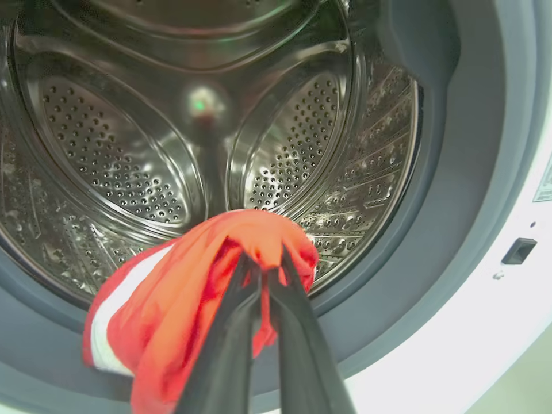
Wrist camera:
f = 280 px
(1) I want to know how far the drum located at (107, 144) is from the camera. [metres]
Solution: About 0.452 metres.
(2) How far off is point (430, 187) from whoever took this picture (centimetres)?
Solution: Maybe 20.7 centimetres.
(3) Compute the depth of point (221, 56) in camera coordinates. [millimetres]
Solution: 415 millimetres.
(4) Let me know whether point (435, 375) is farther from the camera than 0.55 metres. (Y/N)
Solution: N
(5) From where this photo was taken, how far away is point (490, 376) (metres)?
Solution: About 0.269 metres.
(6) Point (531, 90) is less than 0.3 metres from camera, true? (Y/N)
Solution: Y
